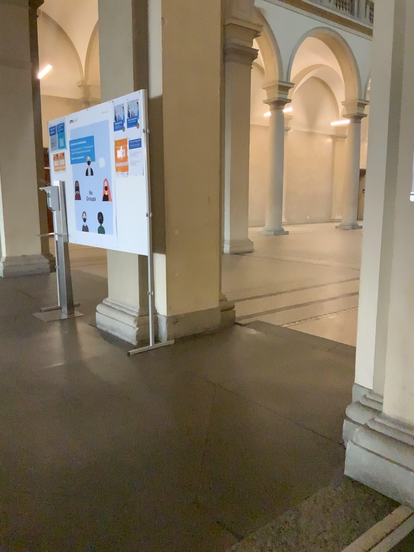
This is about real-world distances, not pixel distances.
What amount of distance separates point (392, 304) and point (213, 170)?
2281mm

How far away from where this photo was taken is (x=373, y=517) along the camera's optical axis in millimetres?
1696

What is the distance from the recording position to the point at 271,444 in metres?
2.19

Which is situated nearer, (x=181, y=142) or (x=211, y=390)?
(x=211, y=390)

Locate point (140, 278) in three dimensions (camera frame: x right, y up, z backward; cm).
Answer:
(-52, -7, -365)

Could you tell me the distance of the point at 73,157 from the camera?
4.24 metres

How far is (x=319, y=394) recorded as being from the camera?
8.99 ft

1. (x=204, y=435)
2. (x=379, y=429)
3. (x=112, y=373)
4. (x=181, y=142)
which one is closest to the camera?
(x=379, y=429)

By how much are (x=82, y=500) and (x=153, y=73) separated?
3000 mm

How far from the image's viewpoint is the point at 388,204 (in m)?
2.12

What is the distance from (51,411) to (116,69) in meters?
2.70

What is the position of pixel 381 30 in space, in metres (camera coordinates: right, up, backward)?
(0.73, 1.00, -1.92)

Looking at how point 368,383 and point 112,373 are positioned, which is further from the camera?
point 112,373

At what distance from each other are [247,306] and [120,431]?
2.69 meters

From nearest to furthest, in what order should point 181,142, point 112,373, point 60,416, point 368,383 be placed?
1. point 368,383
2. point 60,416
3. point 112,373
4. point 181,142

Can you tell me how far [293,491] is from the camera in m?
1.83

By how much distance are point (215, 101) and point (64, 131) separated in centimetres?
153

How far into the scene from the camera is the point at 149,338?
364 cm

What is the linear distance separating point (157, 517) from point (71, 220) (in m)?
3.23

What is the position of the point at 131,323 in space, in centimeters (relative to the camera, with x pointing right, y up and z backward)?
(-62, -44, -380)

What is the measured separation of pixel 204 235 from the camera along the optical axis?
391cm

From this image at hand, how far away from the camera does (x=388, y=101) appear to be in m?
1.98

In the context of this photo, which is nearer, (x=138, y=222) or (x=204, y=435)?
(x=204, y=435)
